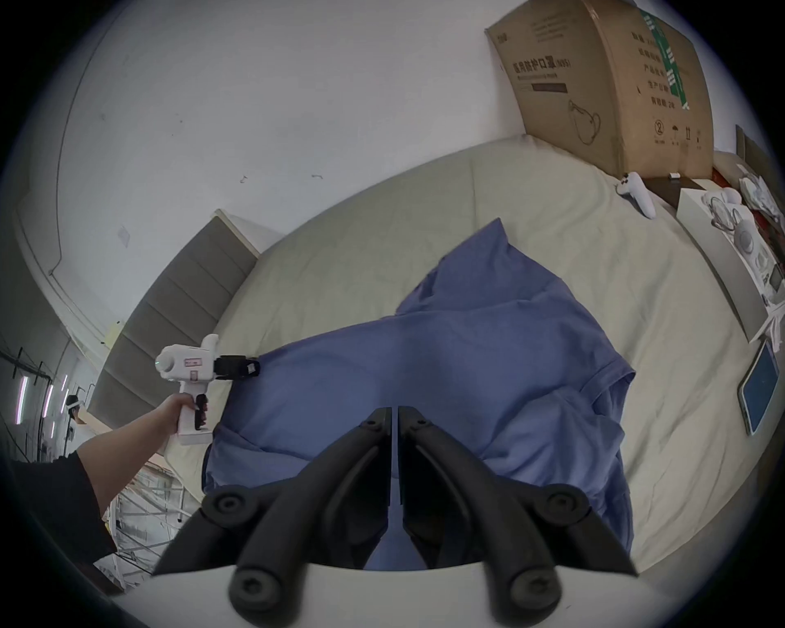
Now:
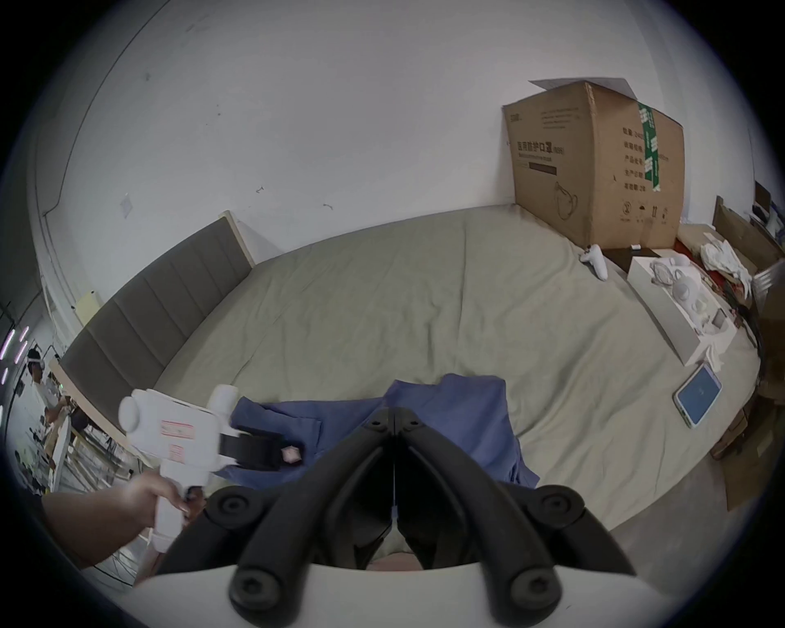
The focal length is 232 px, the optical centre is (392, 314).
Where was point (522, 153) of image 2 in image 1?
[521, 76]
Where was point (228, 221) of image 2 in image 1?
[221, 219]
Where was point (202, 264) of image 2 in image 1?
[203, 270]
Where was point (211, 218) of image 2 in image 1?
[203, 222]
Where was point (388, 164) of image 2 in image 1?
[370, 116]
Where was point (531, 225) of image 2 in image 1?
[549, 155]
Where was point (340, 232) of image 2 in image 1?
[337, 200]
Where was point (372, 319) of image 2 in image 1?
[366, 302]
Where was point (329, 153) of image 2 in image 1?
[303, 121]
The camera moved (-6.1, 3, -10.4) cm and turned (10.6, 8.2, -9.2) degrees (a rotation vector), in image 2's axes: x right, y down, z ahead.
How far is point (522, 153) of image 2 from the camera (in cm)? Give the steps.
Same point in image 1: (521, 76)
Lens distortion: too large to triangulate
Depth by eye ≈ 73.0 cm
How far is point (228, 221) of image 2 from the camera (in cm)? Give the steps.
Same point in image 1: (221, 219)
Lens distortion: too large to triangulate
Depth by eye ≈ 103.7 cm
